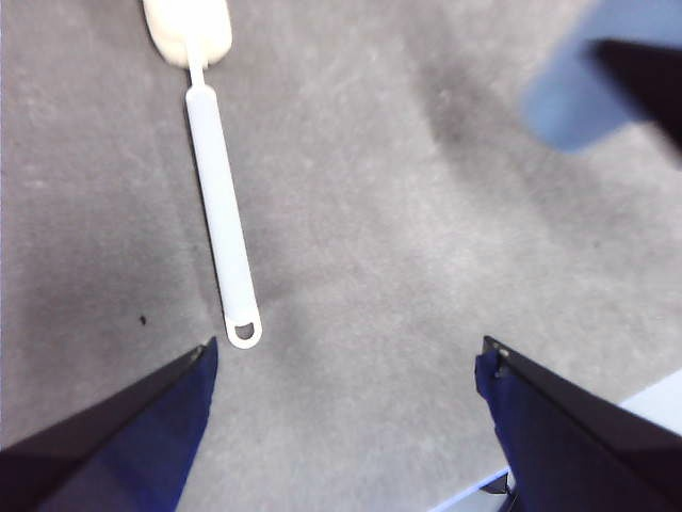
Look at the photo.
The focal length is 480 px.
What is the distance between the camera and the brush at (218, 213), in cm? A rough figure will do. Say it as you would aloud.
Twenty-nine centimetres
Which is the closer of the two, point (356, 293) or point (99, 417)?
Point (99, 417)
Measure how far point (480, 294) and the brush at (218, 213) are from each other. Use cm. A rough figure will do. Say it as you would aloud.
Twenty centimetres
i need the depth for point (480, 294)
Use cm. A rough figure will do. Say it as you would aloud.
Thirty-seven centimetres
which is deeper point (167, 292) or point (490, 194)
Point (490, 194)
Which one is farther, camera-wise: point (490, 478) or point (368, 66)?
Point (368, 66)
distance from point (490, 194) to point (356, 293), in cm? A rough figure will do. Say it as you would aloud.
Seventeen centimetres
